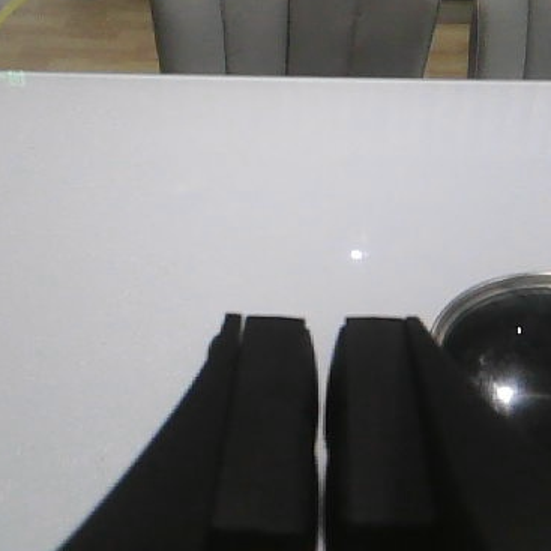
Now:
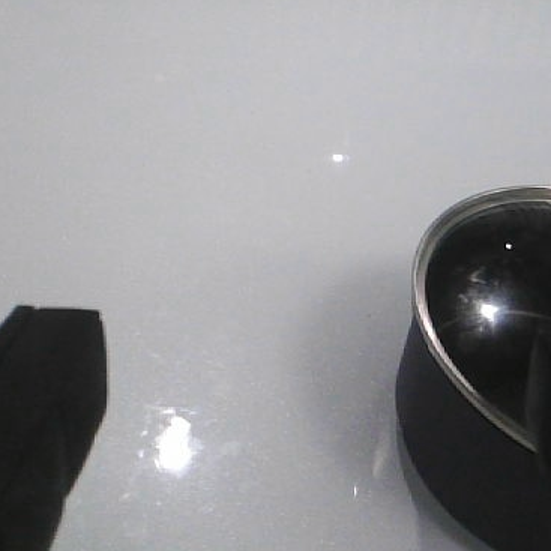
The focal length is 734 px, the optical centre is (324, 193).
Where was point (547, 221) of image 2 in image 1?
[548, 305]
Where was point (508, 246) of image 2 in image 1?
[518, 330]
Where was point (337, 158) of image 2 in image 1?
[355, 254]
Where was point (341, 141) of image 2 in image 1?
[358, 238]
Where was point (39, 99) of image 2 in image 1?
[70, 216]
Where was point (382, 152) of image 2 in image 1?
[393, 247]
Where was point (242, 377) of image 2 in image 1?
hidden
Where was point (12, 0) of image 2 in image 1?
[43, 126]
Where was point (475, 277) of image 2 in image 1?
[483, 359]
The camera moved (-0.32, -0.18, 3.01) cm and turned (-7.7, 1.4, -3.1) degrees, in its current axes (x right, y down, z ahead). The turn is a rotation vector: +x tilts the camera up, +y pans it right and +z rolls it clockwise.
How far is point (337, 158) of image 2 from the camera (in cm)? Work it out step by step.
Same point in image 1: (355, 254)
Lens distortion: small
With the camera's turn undone = (355, 254) rotated by (7.7, -1.4, 3.1) degrees = (336, 156)
Disparity in y = 156 - 158 = -2 px, too small to triangulate
Estimated depth ≈ 55.1 cm
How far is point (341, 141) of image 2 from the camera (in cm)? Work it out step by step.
Same point in image 1: (358, 238)
Lens distortion: small
With the camera's turn undone = (358, 238) rotated by (7.7, -1.4, 3.1) degrees = (340, 141)
Disparity in x = 340 - 341 = -1 px, too small to triangulate
Estimated depth ≈ 56.9 cm
